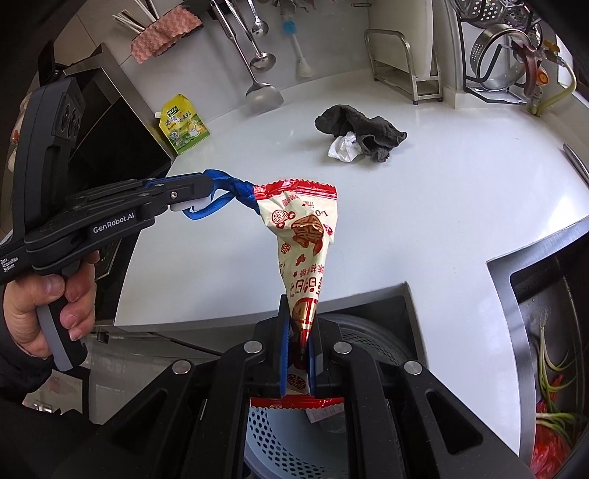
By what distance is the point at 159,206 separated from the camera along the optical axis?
11.8cm

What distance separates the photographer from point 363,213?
25.7 centimetres

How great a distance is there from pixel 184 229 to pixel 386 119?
0.43 metres

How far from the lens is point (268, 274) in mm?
257

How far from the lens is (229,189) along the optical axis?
0.18m

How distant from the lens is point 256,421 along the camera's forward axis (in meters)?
0.27

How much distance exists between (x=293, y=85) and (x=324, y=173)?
0.40 meters

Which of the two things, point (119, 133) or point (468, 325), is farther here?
point (119, 133)

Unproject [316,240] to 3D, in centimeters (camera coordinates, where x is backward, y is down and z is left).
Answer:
(-10.0, -0.5, -0.9)

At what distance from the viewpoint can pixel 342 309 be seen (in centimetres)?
26.1

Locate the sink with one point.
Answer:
(545, 369)

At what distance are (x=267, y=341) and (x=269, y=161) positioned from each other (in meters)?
0.37

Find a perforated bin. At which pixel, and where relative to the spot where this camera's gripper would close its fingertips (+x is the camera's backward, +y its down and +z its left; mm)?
(272, 442), offset (-132, 265, 38)

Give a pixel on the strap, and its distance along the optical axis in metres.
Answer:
(236, 193), 0.176 metres

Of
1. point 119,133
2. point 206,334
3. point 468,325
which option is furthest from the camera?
point 119,133

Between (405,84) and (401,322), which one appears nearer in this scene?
(401,322)

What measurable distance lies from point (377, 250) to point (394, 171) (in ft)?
0.43

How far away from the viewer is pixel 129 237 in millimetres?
458

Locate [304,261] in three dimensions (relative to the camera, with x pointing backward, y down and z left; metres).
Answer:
(-0.100, 0.004, -0.004)

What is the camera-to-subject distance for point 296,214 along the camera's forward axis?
0.10 metres
